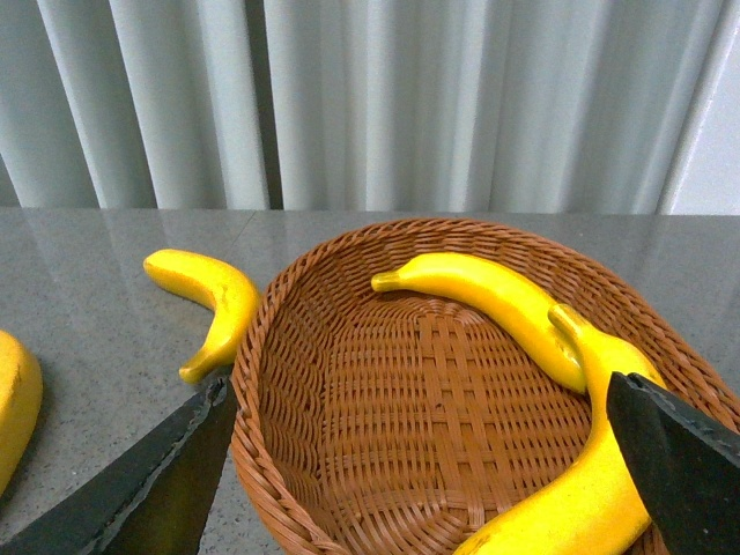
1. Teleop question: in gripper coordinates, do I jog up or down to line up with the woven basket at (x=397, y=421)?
down
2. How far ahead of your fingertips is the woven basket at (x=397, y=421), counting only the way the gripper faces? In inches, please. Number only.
4.9
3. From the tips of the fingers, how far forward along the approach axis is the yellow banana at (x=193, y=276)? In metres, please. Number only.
0.265
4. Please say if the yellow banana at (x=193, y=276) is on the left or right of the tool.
left
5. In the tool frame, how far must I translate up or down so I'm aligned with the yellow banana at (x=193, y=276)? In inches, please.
4.8 down
